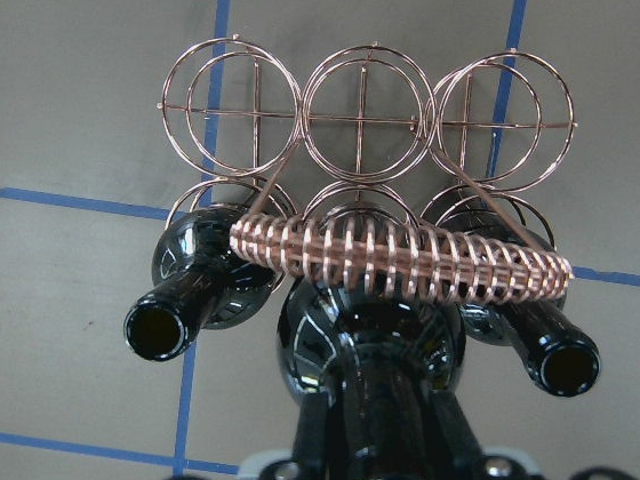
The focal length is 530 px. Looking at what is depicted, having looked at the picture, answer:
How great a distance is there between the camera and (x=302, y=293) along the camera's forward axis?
19.8 cm

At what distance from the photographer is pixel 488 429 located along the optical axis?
496mm

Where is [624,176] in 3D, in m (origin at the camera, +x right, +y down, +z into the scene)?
(0.261, -0.054, 0.441)

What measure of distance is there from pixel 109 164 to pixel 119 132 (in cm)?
2.9

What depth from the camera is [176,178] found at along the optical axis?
461 millimetres

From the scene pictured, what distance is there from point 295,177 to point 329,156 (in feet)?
0.115

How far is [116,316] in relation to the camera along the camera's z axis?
1.610ft

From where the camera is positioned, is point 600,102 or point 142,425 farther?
point 142,425

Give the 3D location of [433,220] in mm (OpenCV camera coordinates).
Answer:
(84, -15, 386)

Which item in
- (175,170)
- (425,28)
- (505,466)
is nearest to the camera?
(505,466)

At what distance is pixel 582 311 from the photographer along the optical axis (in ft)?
1.535

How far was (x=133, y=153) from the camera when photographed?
1.503ft

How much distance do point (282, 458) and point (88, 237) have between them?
0.410 metres

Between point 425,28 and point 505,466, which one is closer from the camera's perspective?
point 505,466

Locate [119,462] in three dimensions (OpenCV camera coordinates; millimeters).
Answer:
(-193, 214, 523)

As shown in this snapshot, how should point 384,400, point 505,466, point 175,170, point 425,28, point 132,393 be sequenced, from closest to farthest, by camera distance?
point 505,466
point 384,400
point 425,28
point 175,170
point 132,393

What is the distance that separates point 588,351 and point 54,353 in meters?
0.463

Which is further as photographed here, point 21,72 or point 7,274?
point 7,274

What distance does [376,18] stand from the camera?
0.424m

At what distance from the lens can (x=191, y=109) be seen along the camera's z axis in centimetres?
44.1

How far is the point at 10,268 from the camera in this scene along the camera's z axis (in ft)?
1.594

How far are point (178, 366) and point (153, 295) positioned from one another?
0.991 feet

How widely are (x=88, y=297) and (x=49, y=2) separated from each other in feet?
0.828
